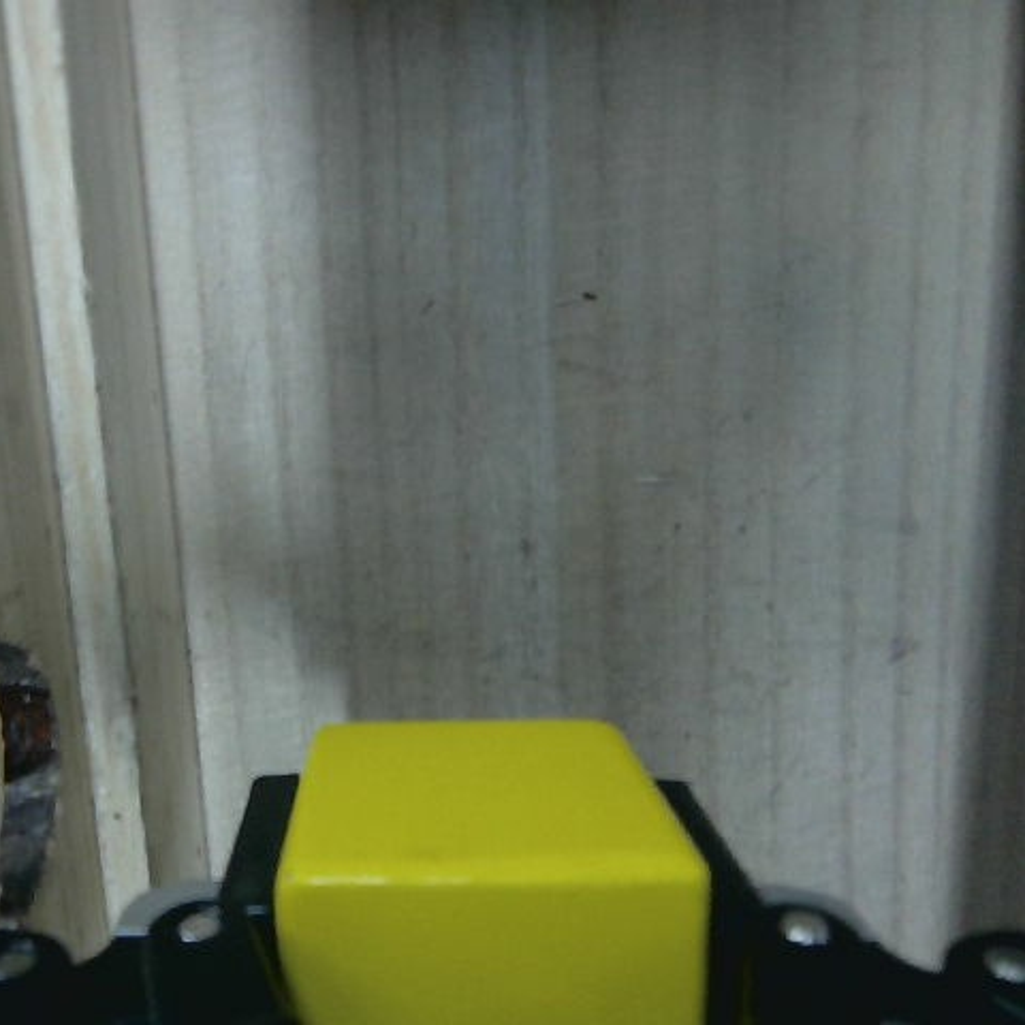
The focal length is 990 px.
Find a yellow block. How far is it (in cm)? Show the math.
Pixel: (483, 874)
Opposite edges: (278, 873), (707, 873)
Size in pixels = 707 - 278 = 429 px
Physical size ≈ 5.1 cm
Depth = focal length * physical size / size in pixels = 990 * 5.1 / 429 = 11.8 cm
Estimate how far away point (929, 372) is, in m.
0.189
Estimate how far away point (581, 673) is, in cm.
20.2
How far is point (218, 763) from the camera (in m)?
0.210
